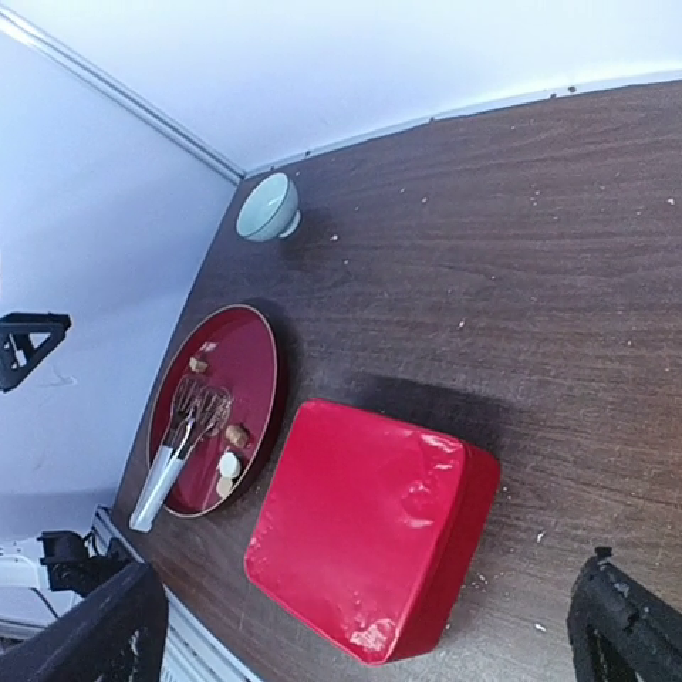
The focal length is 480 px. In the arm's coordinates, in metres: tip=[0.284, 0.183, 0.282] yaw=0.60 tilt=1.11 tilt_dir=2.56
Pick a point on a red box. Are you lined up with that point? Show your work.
Red box: pixel (375, 507)
Where the gripper would land, going straight down: (607, 581)
Error right in the picture: about -0.148 m
Error up in the picture: about 0.076 m
Picture right, in the arm's axes = (cos(yaw), sin(yaw)) = (cos(0.60), sin(0.60)) = (0.825, 0.565)
Picture up, in the arm's axes = (-sin(yaw), cos(yaw)) = (-0.565, 0.825)
Move = error right * picture right + error up * picture up = -0.148 * (0.825, 0.565) + 0.076 * (-0.565, 0.825) = (-0.165, -0.021) m
Target = tip + move = (0.284, 0.183) + (-0.165, -0.021) = (0.119, 0.162) m
Length of the move = sqrt((-0.165)^2 + (-0.021)^2) = 0.166 m
Lined up (within 0.02 m)? 0.166 >= 0.02, so no
